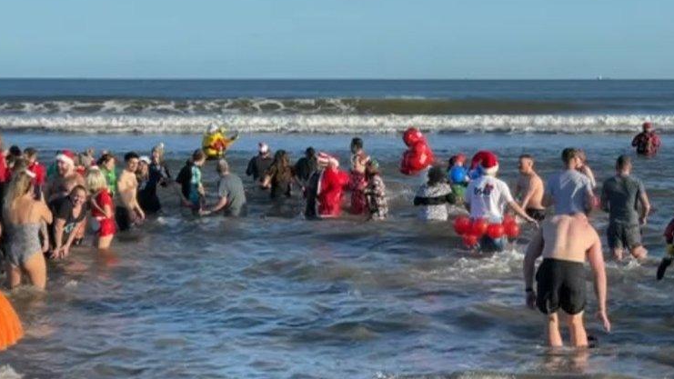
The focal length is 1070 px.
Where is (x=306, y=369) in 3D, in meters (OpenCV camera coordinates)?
(-0.24, 1.42, 8.39)

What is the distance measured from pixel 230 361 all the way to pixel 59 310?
2.73 m

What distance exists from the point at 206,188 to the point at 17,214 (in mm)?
10040

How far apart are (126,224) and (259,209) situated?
128 inches

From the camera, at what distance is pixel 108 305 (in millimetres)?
10812

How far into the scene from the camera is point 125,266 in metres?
13.0

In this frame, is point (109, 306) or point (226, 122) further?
point (226, 122)

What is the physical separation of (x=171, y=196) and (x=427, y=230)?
19.8 ft

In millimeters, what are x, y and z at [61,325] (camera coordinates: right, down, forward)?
(-2586, 1280, 9903)

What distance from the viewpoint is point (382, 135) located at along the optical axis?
114 ft

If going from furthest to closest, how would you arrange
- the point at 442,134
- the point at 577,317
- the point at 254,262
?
the point at 442,134 → the point at 254,262 → the point at 577,317

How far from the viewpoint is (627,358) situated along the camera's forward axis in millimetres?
8874

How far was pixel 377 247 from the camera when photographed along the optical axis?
14557 mm

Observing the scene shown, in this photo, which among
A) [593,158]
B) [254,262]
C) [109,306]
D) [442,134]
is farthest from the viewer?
[442,134]

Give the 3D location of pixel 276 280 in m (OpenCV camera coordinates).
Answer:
(-0.71, 1.06, 12.33)

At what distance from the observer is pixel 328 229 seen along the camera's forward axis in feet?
52.3

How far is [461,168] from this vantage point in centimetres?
1637

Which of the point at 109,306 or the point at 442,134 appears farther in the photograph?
the point at 442,134

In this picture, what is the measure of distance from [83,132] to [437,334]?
28.0 meters

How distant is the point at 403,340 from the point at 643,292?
3.44 m

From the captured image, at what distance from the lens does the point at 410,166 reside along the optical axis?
18.8 meters

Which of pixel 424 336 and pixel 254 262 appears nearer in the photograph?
pixel 424 336

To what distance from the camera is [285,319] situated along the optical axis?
10251 mm
